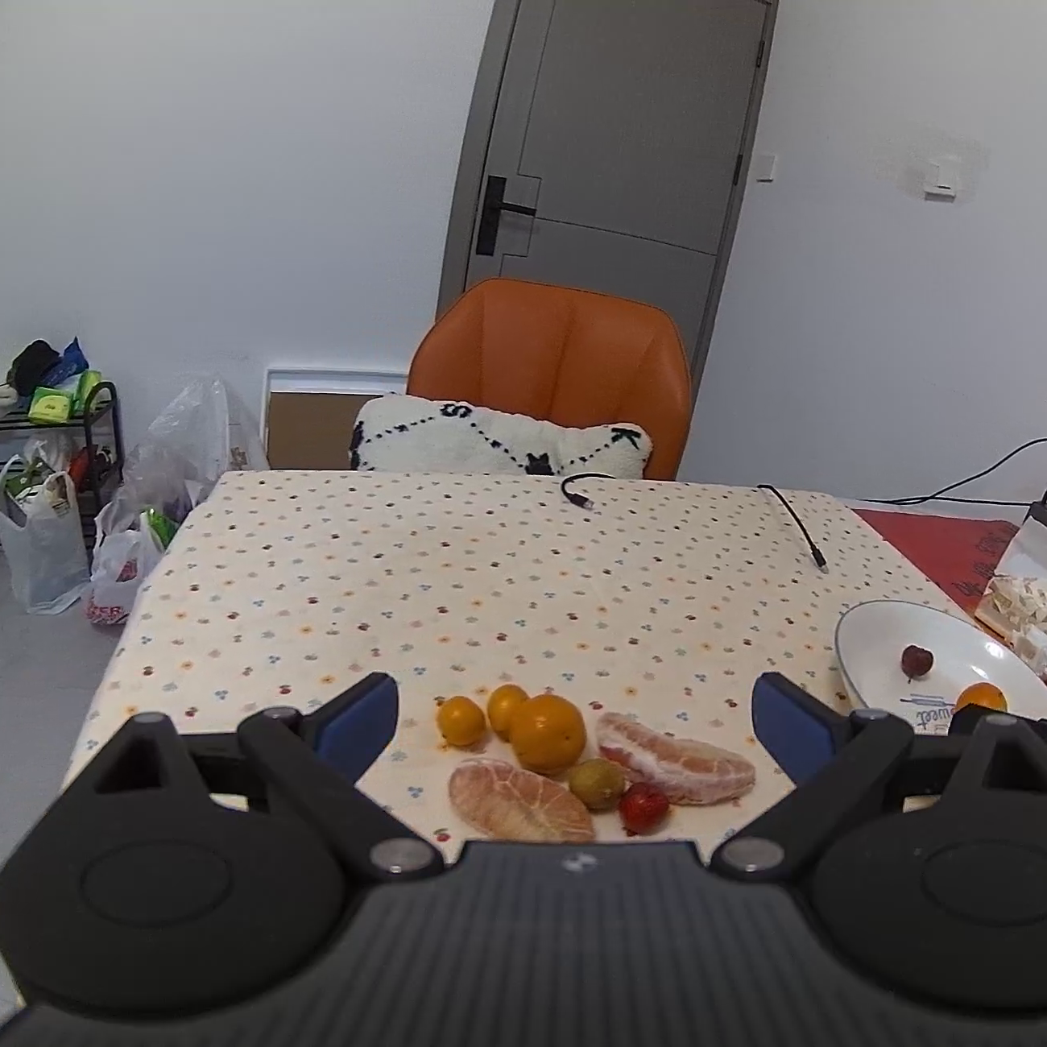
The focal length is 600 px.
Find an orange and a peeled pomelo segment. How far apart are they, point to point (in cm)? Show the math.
Orange: at (546, 729), depth ≈ 27.8 cm
Peeled pomelo segment: at (506, 801), depth ≈ 25.4 cm
Offset across the image ≈ 3.3 cm
Depth offset = 27.8 − 25.4 = 2.4 cm
Distance = √(offset across the image² + depth offset²) = √(3.3² + 2.4²) = 4.1 cm
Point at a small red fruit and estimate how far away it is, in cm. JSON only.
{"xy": [645, 804], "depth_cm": 26.3}
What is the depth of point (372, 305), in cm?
156.8
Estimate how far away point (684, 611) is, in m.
0.445
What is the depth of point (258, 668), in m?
0.310
